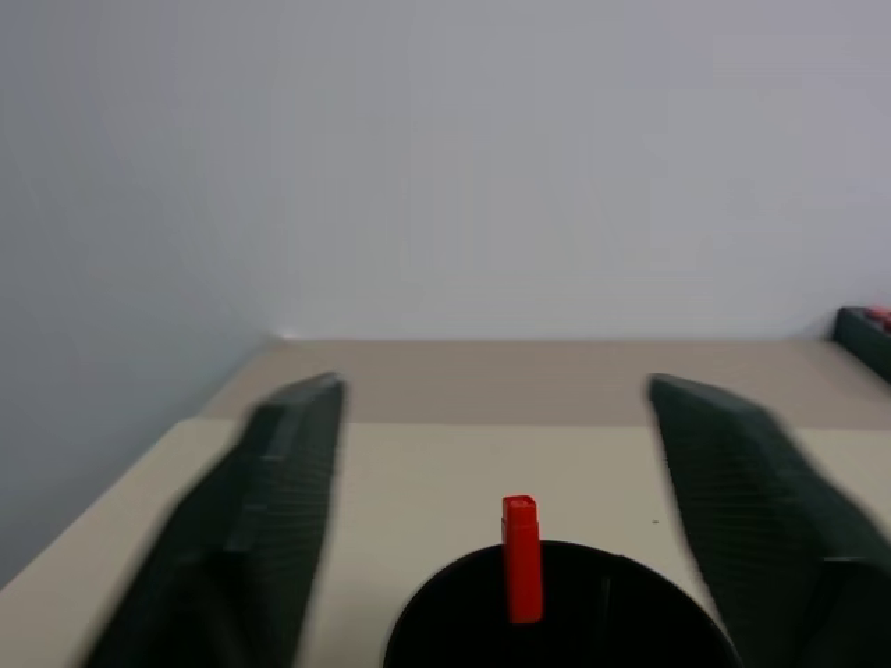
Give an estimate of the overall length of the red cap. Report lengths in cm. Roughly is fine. around 4 cm
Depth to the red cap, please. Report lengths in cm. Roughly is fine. around 15 cm
